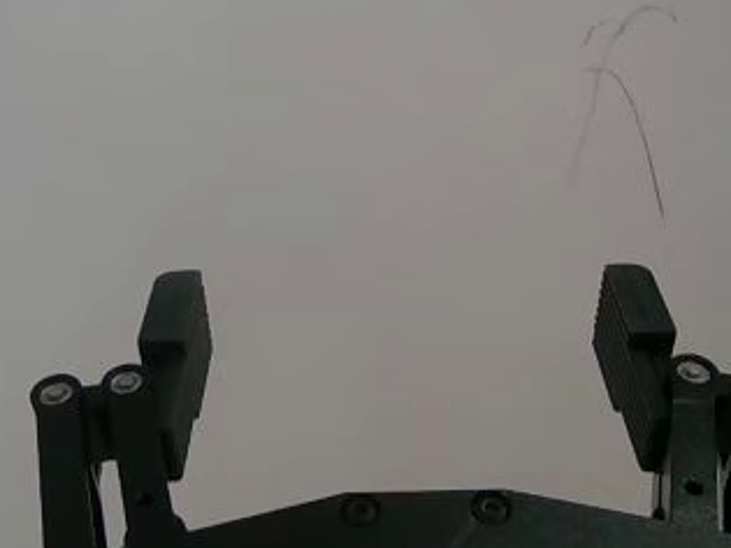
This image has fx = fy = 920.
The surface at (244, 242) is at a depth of 0.456m.
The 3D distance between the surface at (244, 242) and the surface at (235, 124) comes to 0.060m.
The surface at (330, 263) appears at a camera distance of 0.479m.
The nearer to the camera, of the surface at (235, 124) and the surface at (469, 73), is the surface at (235, 124).
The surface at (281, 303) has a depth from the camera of 0.467m.
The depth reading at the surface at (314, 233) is 0.475m.
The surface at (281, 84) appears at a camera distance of 0.472m.
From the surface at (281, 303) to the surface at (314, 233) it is 0.040m.
